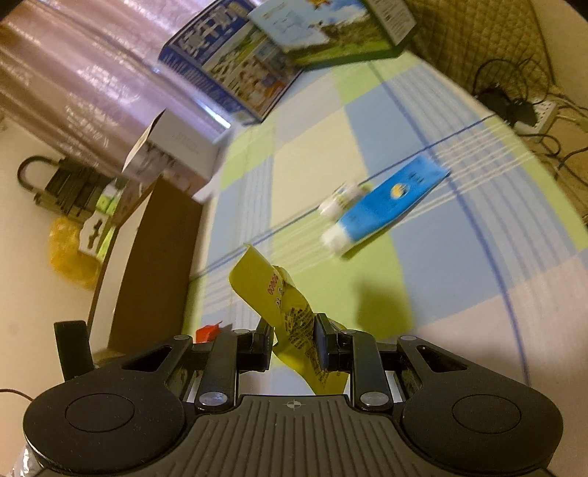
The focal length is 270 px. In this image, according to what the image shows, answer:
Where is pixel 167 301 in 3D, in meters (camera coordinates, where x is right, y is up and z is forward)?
(-0.199, -0.075, 0.394)

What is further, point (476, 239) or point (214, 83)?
point (214, 83)

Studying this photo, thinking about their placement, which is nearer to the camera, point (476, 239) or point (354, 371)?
point (354, 371)

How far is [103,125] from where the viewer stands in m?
1.322

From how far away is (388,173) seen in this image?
0.269 meters

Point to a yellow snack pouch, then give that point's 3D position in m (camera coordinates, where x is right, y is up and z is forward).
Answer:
(287,312), at (-0.003, -0.027, 0.123)

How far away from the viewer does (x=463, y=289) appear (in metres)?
0.173

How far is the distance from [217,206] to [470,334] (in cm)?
45.0

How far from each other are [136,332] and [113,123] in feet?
5.442

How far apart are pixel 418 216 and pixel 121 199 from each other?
4.711 feet

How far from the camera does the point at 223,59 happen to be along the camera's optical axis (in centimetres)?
43.2

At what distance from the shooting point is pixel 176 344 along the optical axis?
0.081 m

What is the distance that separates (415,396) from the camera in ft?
0.178

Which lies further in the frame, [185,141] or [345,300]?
[185,141]

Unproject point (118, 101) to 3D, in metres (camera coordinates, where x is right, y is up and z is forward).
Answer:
(-1.049, 0.909, 1.211)

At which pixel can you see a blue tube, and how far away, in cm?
(386, 202), 24.4 cm

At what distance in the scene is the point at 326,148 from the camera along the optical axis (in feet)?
1.160

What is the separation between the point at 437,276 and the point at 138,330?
37.2 centimetres

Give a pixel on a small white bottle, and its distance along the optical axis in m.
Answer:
(340, 198), 0.266 m

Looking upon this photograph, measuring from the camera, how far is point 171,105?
1314mm
